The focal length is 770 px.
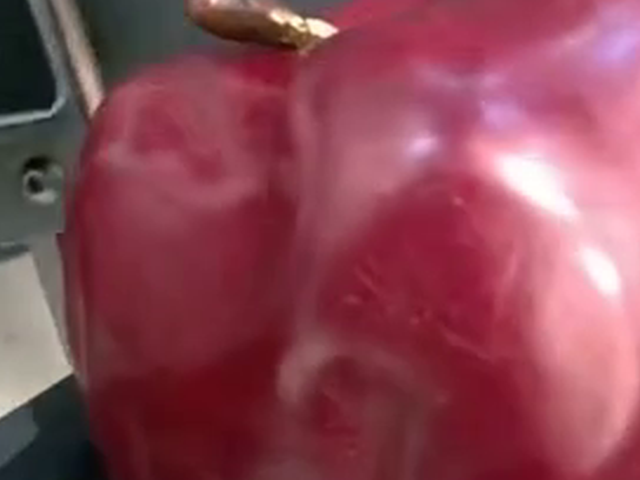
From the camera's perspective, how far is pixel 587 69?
6.0 centimetres

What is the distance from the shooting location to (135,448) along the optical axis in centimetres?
7.1

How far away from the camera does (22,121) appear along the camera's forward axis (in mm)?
110

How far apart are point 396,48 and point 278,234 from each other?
18 millimetres

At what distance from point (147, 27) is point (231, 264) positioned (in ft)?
0.271

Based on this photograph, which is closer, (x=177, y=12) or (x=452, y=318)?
(x=452, y=318)

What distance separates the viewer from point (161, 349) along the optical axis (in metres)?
0.067

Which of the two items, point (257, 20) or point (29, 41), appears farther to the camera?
point (29, 41)

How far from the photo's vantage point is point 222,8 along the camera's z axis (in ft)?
0.226

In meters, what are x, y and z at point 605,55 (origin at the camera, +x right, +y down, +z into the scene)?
(0.024, -0.015, 0.061)

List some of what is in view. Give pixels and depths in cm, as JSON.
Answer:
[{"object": "dark red apple", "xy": [441, 271], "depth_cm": 5.5}]

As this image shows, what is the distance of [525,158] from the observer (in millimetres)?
56

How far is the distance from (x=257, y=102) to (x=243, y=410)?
26 millimetres

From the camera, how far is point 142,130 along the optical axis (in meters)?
0.069

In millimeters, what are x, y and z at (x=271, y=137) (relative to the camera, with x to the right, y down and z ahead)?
(-4, -9, 64)

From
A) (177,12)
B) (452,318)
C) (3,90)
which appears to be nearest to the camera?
(452,318)

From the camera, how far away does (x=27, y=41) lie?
4.46 inches

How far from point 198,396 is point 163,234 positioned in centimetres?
1.4
